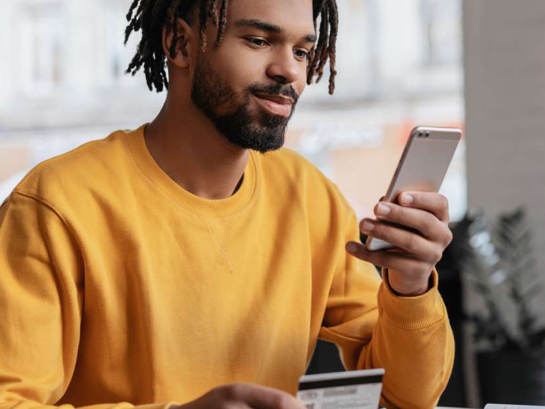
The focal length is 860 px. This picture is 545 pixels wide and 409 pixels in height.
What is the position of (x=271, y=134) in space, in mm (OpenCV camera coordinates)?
(-2, -89, 1083)

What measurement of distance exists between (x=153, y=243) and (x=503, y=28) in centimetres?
259

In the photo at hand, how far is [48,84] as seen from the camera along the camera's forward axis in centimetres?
529

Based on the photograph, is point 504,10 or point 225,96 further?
point 504,10

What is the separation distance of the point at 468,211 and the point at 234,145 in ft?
7.15

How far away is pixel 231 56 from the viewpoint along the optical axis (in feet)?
3.48

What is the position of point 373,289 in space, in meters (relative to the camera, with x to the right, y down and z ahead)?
(0.15, 0.12, 1.25)

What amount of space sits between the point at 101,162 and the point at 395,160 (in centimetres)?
387

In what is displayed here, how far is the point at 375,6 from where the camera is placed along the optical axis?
4.78 metres

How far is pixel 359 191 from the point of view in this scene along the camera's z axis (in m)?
4.91

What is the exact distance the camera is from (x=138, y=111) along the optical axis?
5079 mm

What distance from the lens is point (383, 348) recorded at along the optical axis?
111cm

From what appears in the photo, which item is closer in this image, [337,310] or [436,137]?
[436,137]

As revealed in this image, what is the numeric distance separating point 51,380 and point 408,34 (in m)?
4.14

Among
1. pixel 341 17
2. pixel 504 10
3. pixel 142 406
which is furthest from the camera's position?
pixel 341 17

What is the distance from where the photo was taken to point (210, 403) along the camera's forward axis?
79 cm

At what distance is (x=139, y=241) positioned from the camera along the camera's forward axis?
1017mm

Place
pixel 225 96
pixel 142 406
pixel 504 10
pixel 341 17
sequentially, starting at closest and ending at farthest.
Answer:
1. pixel 142 406
2. pixel 225 96
3. pixel 504 10
4. pixel 341 17

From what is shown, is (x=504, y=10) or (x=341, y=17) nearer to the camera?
(x=504, y=10)

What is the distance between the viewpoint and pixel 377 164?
192 inches

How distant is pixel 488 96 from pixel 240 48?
96.6 inches

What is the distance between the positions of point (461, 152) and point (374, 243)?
3.44m

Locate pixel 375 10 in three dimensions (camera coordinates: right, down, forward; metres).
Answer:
(0.58, -1.09, 4.80)
